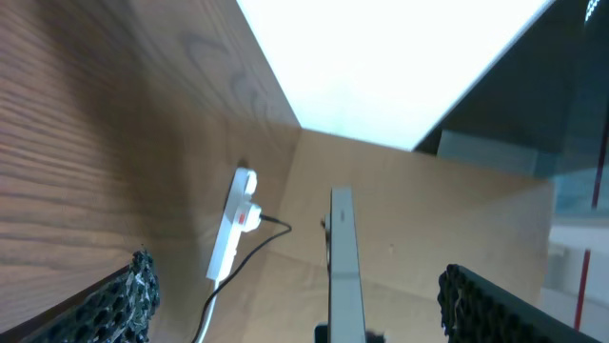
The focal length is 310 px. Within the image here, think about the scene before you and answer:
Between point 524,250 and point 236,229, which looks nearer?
point 236,229

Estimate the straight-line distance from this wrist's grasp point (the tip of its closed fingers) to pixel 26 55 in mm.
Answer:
228

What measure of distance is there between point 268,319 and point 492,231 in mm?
710

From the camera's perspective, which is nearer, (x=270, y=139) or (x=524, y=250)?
(x=270, y=139)

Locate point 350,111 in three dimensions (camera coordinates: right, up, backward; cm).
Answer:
(10.8, 14.9, -76.8)

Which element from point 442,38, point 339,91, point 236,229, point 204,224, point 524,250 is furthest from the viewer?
point 524,250

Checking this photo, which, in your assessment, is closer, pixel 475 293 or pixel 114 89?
pixel 475 293

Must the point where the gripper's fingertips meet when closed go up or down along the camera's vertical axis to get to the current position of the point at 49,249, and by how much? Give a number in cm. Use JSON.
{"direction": "down", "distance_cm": 2.7}

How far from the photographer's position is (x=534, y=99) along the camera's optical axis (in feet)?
2.706

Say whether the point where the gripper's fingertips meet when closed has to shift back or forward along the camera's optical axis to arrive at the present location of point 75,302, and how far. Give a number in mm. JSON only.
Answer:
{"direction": "back", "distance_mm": 27}

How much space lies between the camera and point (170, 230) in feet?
1.336

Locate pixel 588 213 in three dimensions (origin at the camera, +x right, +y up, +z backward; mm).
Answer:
(2022, -301, -2198)

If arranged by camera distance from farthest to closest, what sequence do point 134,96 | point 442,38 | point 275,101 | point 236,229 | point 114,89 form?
1. point 275,101
2. point 236,229
3. point 442,38
4. point 134,96
5. point 114,89

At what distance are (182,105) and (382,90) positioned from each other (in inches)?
15.11

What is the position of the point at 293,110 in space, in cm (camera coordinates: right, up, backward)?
(-3.9, 17.7, -88.7)

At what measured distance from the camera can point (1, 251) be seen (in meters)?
0.207

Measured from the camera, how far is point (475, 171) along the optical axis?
919 millimetres

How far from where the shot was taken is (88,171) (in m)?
0.259

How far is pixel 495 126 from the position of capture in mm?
899

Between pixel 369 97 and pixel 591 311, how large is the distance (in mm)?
2977

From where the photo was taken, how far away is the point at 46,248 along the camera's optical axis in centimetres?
23.8

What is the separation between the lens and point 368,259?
93.0 centimetres

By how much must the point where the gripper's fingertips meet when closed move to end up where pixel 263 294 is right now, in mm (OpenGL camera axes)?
(-136, -348, -863)

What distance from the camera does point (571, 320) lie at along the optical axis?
241.3cm

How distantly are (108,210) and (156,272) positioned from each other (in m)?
0.141

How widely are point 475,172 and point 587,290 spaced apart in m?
2.444

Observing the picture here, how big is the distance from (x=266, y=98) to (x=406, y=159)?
0.517 m
